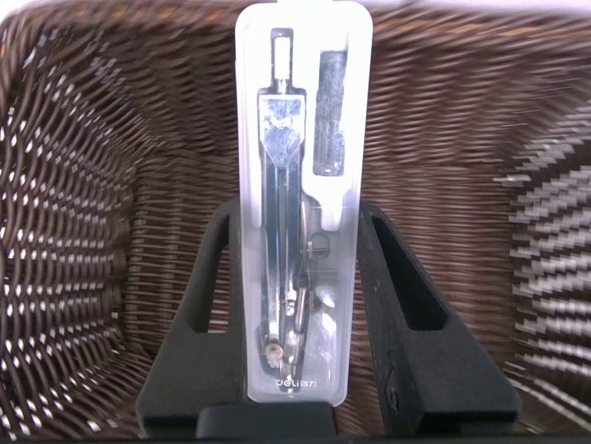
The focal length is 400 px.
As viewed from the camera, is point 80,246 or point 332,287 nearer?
point 332,287

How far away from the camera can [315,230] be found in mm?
160

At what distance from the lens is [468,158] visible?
0.257m

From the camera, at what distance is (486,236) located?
0.251 m

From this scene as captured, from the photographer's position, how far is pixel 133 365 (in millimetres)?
218

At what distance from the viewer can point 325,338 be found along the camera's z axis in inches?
6.87

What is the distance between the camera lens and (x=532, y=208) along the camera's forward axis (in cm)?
24.7

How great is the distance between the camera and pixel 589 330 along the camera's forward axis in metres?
0.208

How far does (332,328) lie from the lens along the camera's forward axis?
173 millimetres

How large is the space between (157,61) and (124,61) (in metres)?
0.016

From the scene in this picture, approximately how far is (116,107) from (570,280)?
0.262 m

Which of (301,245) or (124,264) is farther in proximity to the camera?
(124,264)

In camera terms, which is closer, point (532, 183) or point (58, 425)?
point (58, 425)

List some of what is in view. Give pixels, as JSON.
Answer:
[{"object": "clear plastic case", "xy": [303, 154]}]

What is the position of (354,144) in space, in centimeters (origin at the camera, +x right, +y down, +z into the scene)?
(2.2, -2.9, 15.2)

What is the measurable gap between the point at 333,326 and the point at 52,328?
134 mm

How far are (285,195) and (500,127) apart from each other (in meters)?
0.147

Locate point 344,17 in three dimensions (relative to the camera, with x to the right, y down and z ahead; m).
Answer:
(0.017, -0.071, 0.140)
